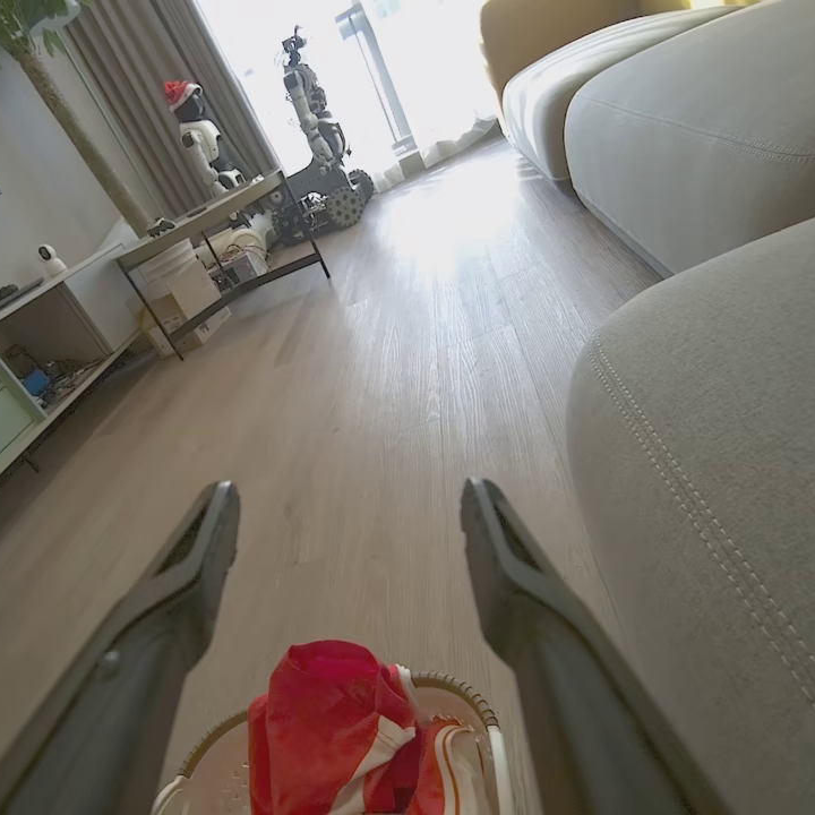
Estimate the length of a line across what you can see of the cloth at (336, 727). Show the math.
Real size ≈ 19.0 cm
Edge pixels: (248, 727), (465, 727)
Size in pixels = 465 - 248 = 217 px
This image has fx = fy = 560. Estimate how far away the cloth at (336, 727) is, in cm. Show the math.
Distance from the camera = focal length × real size / size in pixels = 560 × 19.0 / 217 = 49.0 cm
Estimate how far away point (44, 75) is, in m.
2.847
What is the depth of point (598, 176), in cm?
120.6
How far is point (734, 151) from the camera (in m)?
0.637
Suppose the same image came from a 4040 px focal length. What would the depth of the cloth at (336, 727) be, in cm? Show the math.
Distance from the camera = focal length × real size / size in pixels = 4040 × 19.0 / 217 = 353.7 cm
